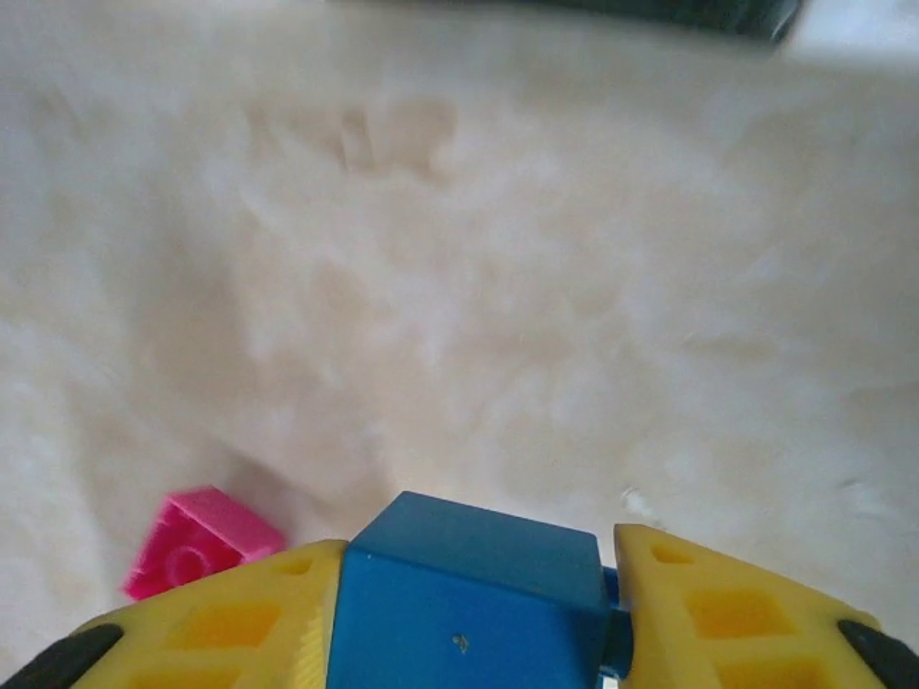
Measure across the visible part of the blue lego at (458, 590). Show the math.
Physical size ≈ 3.6 cm
Edge pixels: (339, 590), (606, 590)
Apparent size = 606 - 339 = 267 px
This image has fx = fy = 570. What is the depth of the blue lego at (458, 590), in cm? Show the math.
Depth = focal length · physical size / apparent size = 570 · 3.6 / 267 = 7.7 cm
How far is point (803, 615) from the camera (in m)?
0.06
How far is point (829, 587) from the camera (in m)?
0.13
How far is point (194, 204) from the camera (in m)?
0.19
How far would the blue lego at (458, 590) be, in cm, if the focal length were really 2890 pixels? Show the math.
Depth = focal length · physical size / apparent size = 2890 · 3.6 / 267 = 39.0 cm
